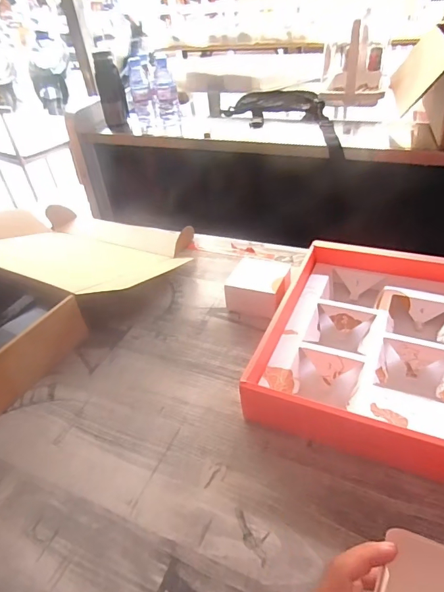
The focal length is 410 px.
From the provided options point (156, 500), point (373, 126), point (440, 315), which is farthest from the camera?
point (373, 126)

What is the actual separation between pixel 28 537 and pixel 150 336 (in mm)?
310

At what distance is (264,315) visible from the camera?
0.65 m

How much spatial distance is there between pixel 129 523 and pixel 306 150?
3.063ft

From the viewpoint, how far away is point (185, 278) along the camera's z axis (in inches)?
31.11

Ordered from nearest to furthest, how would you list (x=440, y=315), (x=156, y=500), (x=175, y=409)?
(x=156, y=500) < (x=175, y=409) < (x=440, y=315)

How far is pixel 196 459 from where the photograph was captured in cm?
48.8

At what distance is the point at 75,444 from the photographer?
0.52m

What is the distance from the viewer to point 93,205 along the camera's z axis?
1545 mm

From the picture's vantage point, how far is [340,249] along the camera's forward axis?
2.283 feet

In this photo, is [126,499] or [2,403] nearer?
[126,499]

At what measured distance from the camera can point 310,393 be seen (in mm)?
536

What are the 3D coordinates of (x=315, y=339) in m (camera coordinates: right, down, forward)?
(0.138, 0.064, 0.607)

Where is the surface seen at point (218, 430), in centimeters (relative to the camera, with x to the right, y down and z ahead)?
(-0.5, 16.8, 51.6)

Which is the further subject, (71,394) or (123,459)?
(71,394)

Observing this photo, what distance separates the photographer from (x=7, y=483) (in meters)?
0.49

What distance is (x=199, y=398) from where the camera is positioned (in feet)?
1.82

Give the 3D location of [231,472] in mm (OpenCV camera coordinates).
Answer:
(11, 202, 471)

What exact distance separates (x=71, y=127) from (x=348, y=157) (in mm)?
882

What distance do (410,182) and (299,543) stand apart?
0.92 m

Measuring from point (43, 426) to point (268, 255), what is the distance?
1.631 feet

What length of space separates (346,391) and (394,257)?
26.2cm

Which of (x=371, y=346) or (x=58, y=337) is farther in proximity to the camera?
(x=58, y=337)
